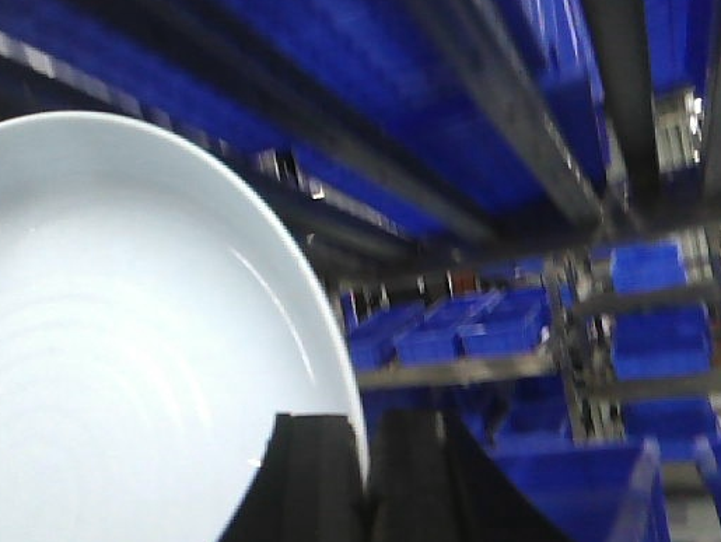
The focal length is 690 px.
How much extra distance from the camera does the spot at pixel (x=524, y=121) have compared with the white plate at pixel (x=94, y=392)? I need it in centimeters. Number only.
40.9

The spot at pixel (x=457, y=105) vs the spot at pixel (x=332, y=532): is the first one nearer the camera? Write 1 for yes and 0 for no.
0

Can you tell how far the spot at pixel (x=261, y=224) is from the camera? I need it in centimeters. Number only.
15.7

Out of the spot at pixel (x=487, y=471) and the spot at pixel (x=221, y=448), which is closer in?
spot at pixel (x=487, y=471)

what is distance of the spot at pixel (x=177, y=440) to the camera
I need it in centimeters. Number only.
17.2

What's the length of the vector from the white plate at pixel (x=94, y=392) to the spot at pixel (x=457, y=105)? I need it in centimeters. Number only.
65.3

